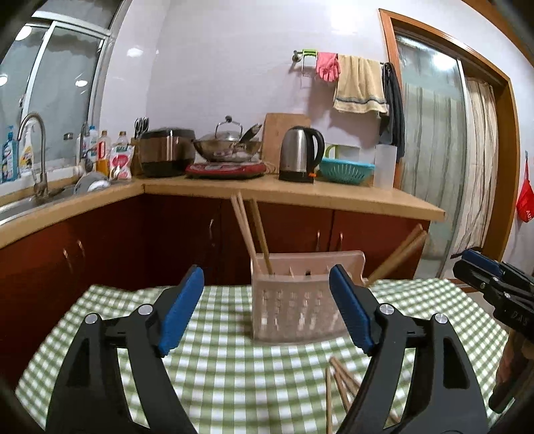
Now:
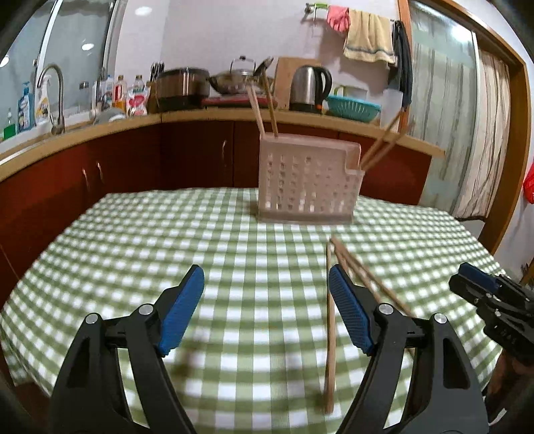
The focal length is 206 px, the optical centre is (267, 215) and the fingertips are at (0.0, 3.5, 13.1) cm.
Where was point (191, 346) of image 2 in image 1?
out of view
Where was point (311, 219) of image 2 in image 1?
[310, 339]
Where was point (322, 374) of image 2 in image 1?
out of view
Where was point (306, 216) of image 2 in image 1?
[304, 339]
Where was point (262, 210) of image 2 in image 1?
[258, 337]
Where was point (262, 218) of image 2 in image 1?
[258, 341]
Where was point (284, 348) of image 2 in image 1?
out of view
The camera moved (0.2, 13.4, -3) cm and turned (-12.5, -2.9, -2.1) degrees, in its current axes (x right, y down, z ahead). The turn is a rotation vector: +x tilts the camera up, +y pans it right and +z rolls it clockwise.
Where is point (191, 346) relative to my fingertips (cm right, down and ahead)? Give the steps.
Match in image 1: out of view, so can't triangulate
Depth ≈ 15.5 cm
Right of the camera ≈ -7.1 cm
Down from the camera ≈ 12.3 cm
From the fingertips = (right, down, depth) - fingertips = (-7.1, 12.3, 15.5) - (0.0, 3.5, 13.1) = (-7.1, 8.8, 2.4) cm
Between the fingers? no
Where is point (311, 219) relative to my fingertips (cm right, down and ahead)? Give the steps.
Match in image 1: (310, 339)
Lens distortion: too large to triangulate
Depth ≈ 35.9 cm
Right of the camera ≈ 7.9 cm
Down from the camera ≈ 0.8 cm
From the fingertips = (right, down, depth) - fingertips = (7.9, 0.8, 35.9) - (0.0, 3.5, 13.1) = (7.9, -2.7, 22.8) cm
Between the fingers? no
